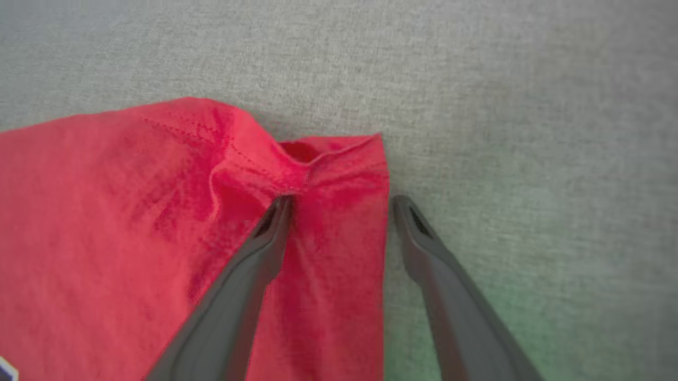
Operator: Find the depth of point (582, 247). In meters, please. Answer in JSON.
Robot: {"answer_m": 0.085}
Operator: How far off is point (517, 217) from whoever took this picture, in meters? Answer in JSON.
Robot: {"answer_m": 0.091}
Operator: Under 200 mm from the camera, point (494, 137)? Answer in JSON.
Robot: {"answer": true}
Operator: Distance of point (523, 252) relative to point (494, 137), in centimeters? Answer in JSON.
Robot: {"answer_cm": 4.3}
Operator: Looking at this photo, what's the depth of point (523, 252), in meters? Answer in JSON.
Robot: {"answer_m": 0.089}
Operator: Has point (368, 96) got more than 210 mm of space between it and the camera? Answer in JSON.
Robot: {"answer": false}
